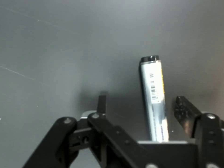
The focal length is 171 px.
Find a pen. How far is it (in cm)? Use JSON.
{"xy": [154, 98], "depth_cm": 16.0}
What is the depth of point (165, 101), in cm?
17.5
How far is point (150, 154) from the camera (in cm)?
7.7
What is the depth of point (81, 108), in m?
0.179
